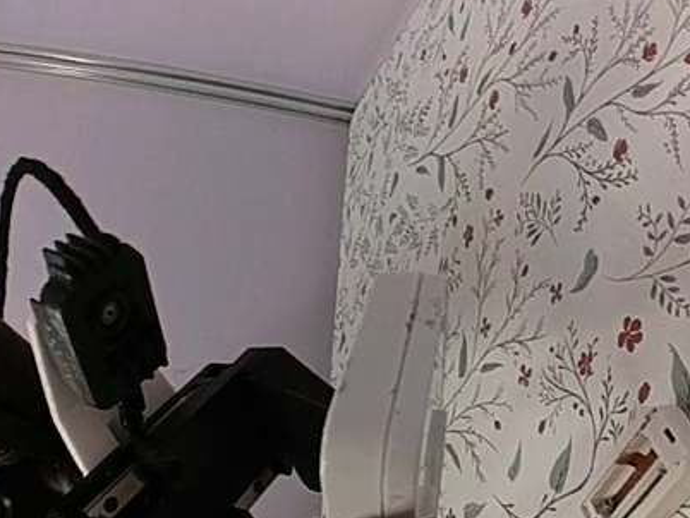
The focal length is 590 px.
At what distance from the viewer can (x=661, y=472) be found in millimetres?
195

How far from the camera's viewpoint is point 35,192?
0.779 metres

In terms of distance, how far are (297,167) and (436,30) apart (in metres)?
0.392

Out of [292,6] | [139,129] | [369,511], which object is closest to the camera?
[369,511]

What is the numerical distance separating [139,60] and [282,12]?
271mm

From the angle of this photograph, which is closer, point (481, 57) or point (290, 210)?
point (481, 57)

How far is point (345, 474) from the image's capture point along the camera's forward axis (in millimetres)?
81

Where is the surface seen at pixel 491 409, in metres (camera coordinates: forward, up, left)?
(0.362, -0.097, -0.094)

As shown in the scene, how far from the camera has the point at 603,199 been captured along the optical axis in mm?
282

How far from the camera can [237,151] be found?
0.889m

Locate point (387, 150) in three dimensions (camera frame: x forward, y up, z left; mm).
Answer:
(674, 127, -49)

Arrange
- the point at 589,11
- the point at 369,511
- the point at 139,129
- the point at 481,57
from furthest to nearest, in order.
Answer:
the point at 139,129
the point at 481,57
the point at 589,11
the point at 369,511

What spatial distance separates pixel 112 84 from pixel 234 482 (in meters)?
0.804

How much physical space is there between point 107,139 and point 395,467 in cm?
86.7

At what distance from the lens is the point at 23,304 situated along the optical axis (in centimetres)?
73.4

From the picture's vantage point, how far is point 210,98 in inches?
35.40

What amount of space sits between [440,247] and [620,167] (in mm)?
225

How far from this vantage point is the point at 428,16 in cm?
59.5

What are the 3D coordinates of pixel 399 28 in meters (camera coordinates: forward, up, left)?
(0.731, 0.304, -0.070)

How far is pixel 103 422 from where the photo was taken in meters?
0.204

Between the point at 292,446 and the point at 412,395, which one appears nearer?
the point at 412,395

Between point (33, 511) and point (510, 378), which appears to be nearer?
point (33, 511)

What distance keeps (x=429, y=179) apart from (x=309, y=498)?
488 mm
